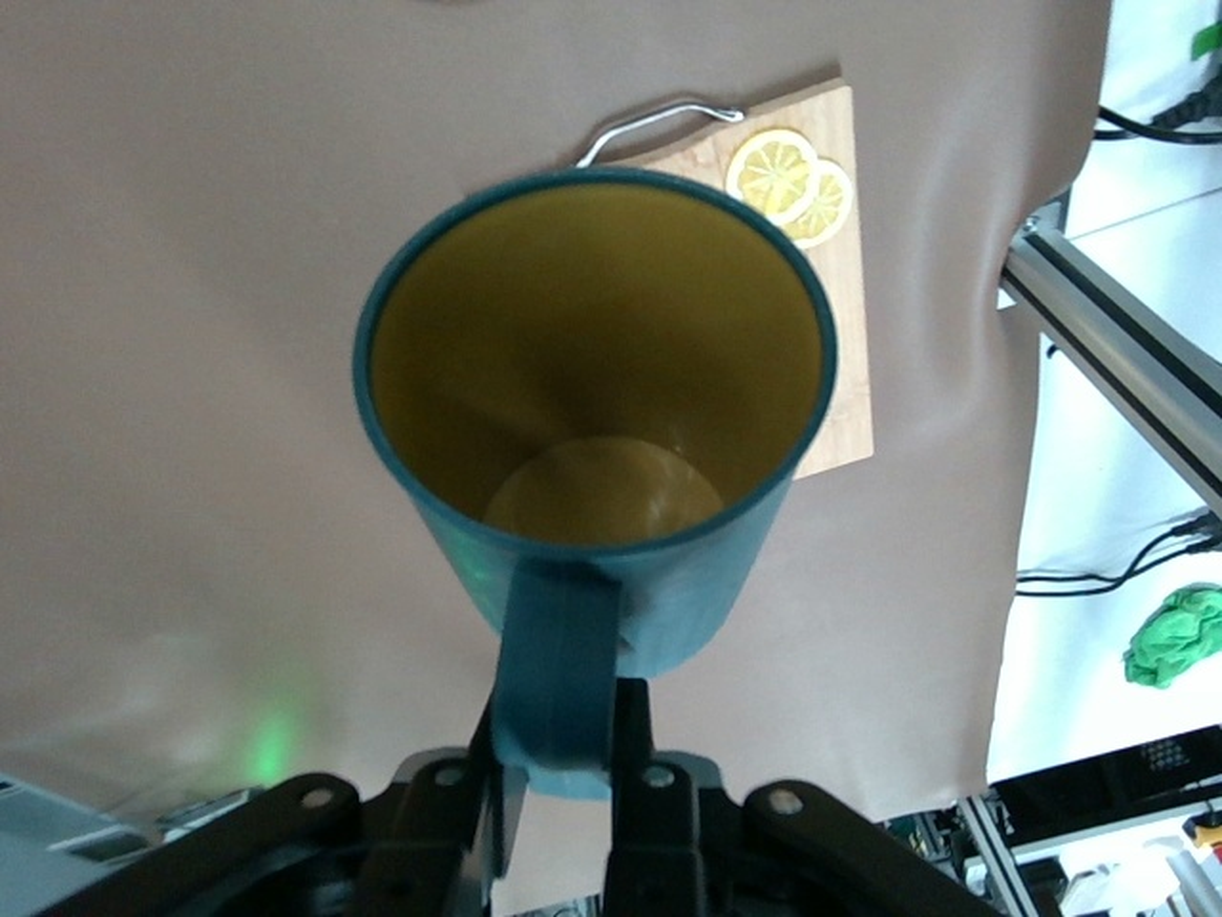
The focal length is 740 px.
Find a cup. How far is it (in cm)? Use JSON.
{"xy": [596, 362], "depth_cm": 18.7}
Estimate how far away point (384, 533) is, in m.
0.66
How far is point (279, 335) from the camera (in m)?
0.51
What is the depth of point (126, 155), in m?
0.41
